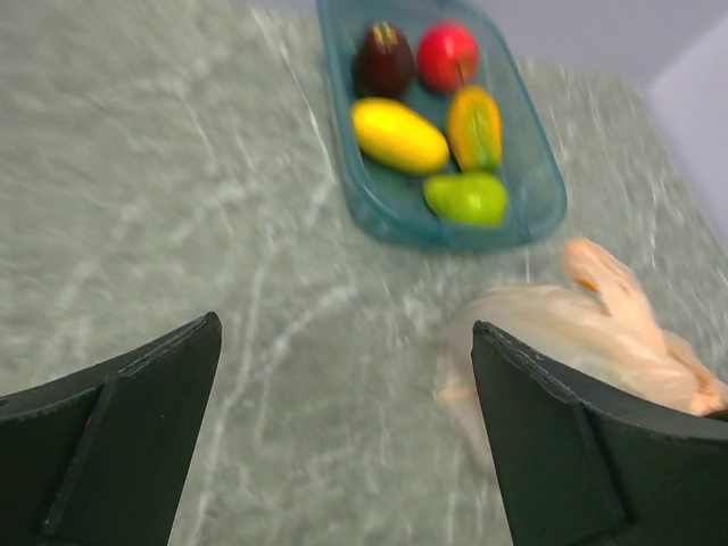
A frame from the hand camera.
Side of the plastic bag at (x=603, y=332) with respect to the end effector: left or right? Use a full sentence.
To center on the plastic bag, the arm must translate right.
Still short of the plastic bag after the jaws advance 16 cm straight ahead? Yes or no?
No
